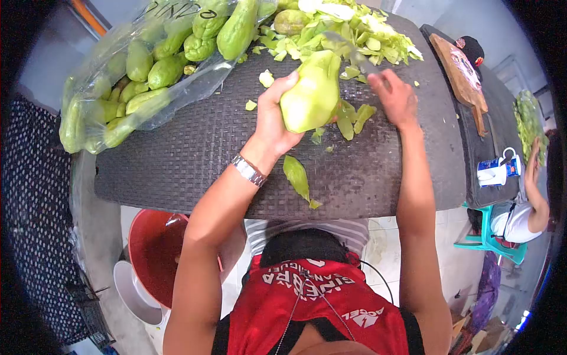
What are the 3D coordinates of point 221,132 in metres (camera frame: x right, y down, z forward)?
(-0.131, -0.096, 0.374)

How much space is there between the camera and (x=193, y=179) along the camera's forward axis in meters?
0.36

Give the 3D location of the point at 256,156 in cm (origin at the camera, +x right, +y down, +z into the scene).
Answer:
(-4.1, -3.1, 28.3)

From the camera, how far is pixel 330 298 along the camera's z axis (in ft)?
0.74

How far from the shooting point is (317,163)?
35.5cm

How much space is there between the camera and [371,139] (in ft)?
1.18

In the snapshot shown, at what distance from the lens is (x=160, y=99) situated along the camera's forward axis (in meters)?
0.33

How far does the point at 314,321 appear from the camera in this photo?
0.570 feet

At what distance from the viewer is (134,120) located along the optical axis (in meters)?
0.31

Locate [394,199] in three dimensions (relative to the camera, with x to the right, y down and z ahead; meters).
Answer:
(0.242, 0.051, 0.340)

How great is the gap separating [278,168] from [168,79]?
34.9 cm

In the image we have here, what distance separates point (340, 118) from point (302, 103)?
6.54 inches

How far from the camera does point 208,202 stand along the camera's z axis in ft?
0.94

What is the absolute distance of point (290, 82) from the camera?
0.22 metres

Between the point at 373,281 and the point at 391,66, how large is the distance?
116.0cm
